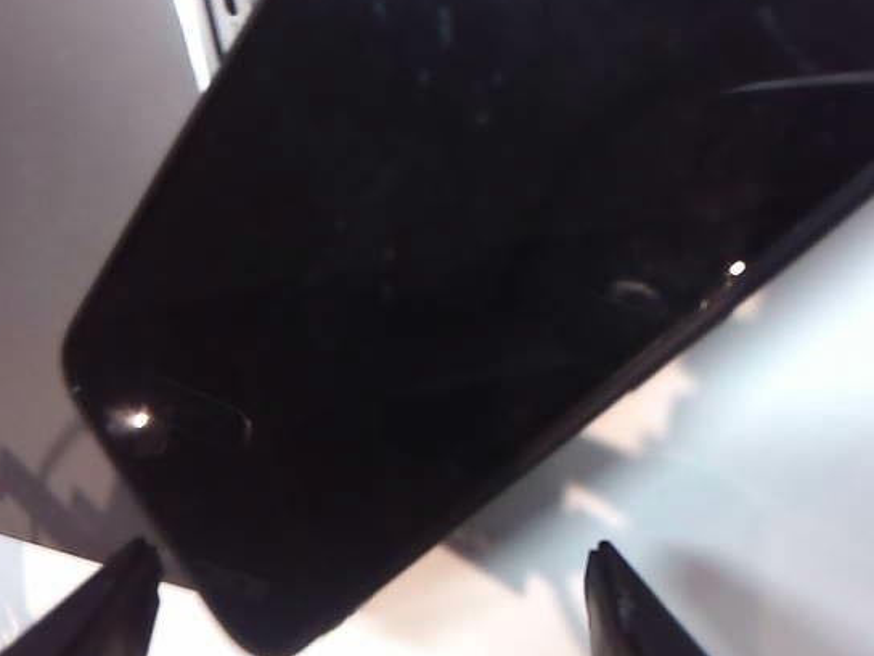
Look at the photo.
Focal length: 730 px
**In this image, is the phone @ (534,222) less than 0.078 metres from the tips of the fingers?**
yes

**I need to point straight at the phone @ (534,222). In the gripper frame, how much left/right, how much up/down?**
0.020 metres to the right, 0.037 metres up

